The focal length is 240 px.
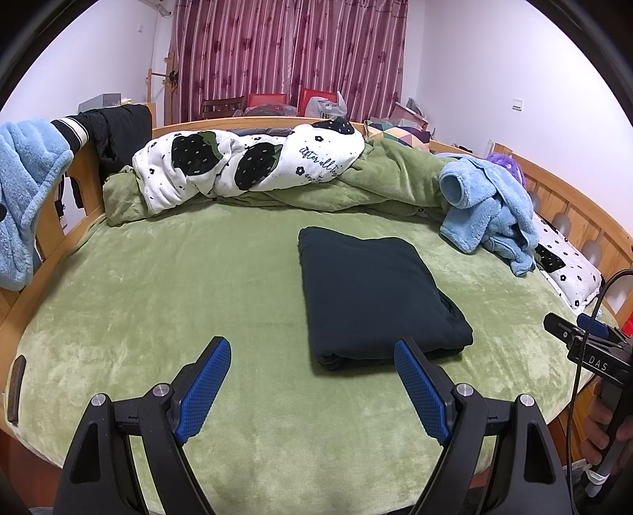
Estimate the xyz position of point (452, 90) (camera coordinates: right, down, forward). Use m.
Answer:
(1.244, -1.643, 1.428)

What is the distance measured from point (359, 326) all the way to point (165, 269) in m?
0.421

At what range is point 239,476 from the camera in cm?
20.2

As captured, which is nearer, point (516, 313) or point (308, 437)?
point (308, 437)

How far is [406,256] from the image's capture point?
47.8cm

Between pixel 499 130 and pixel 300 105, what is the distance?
1.653m

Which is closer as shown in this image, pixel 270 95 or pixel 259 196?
pixel 259 196

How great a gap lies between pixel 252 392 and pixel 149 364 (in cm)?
17.1

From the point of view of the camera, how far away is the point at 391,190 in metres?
0.693

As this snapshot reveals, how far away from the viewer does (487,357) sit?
13.97 inches

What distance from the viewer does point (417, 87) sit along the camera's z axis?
6.270 feet

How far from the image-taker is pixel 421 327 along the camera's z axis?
0.334 m

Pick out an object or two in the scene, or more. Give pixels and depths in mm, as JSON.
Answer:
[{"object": "plush olive-green blanket", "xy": [166, 285], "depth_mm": 430}]

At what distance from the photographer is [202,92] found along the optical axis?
5.491ft

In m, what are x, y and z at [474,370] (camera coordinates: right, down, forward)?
(0.283, 0.166, 0.336)

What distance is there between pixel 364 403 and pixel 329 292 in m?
0.177

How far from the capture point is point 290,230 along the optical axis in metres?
0.642

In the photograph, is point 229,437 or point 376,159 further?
point 376,159
